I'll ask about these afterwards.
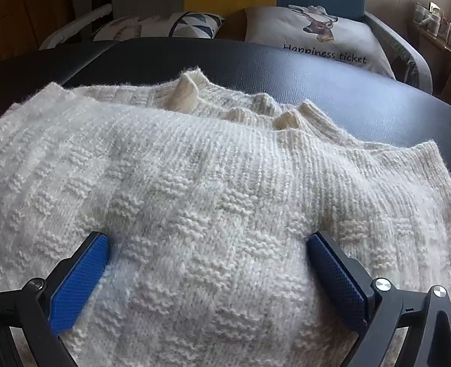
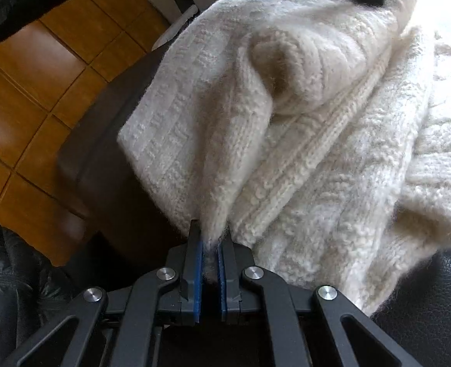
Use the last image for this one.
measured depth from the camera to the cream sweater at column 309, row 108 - 11cm
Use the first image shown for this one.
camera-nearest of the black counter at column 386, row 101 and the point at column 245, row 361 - the point at column 245, row 361
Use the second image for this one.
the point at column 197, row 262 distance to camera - 10cm
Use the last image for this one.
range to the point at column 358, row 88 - 11cm
